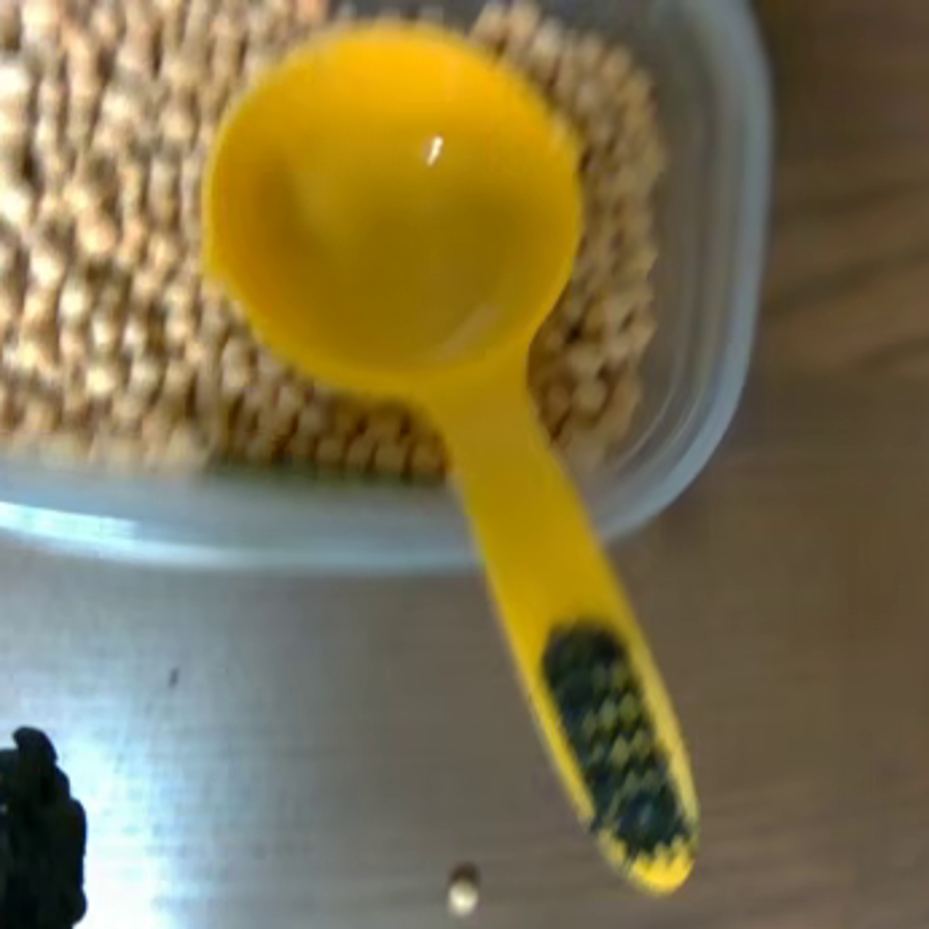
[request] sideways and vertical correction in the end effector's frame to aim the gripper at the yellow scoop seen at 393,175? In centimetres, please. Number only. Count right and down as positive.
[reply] (-1.6, -5.5)
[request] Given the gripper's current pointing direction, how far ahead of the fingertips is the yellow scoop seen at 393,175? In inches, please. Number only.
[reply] 4.0
